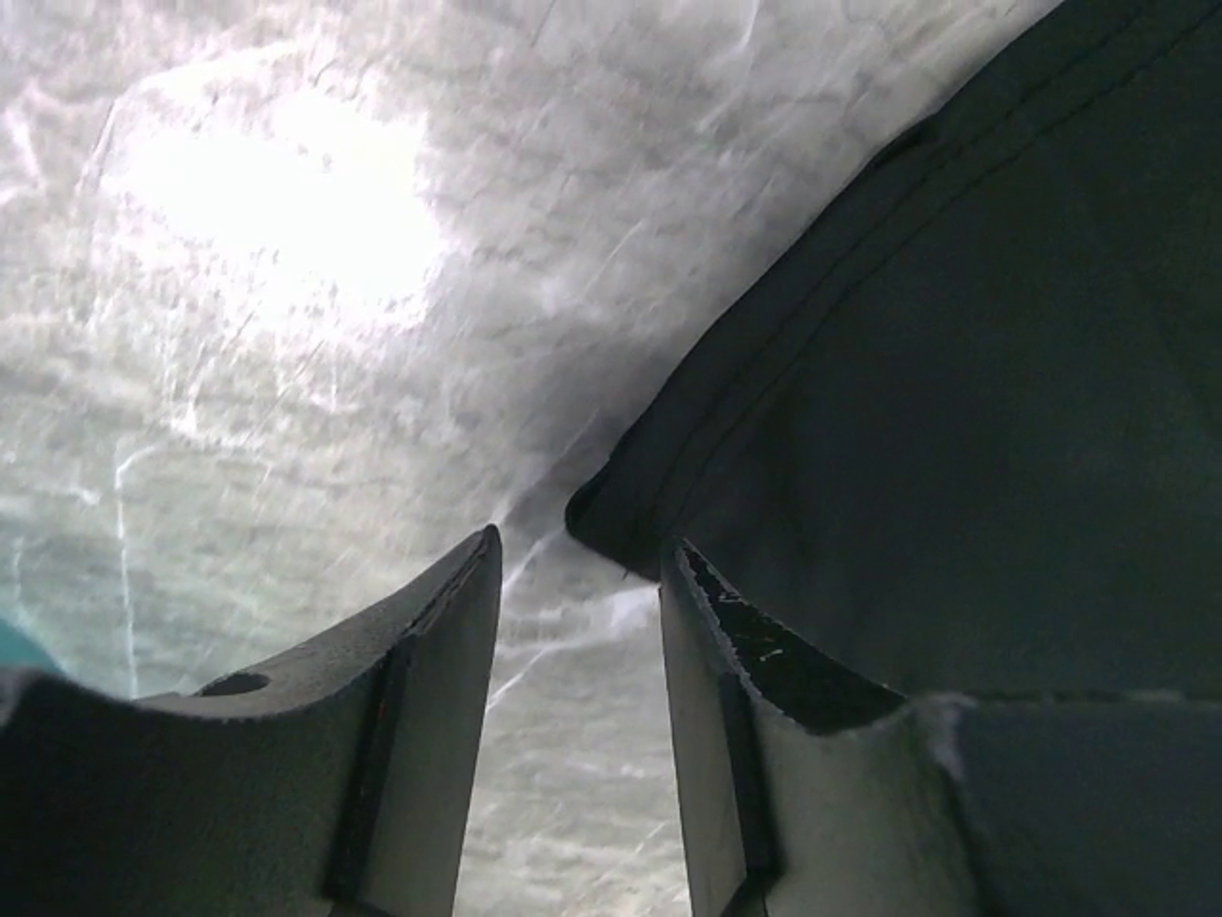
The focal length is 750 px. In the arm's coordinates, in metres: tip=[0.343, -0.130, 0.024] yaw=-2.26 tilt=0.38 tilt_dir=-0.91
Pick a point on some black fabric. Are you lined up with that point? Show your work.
Black fabric: at (940, 444)
Going straight down, the gripper lands at: (575, 514)
Error right in the image ≈ 0.077 m
Error up in the image ≈ 0.015 m
Image right, in the arm's axes = (cos(yaw), sin(yaw)) = (cos(-2.26), sin(-2.26)) = (-0.636, -0.772)
Image up, in the arm's axes = (-sin(yaw), cos(yaw)) = (0.772, -0.636)
Move = error right × image right + error up × image up = 0.077 × (-0.636, -0.772) + 0.015 × (0.772, -0.636) = (-0.037, -0.069) m
Target = tip + move = (0.343, -0.130) + (-0.037, -0.069) = (0.306, -0.199) m
Length of the move = √((-0.037)² + (-0.069)²) = 0.078 m
Lined up (within 0.02 m)? 0.078 ≥ 0.02, so no
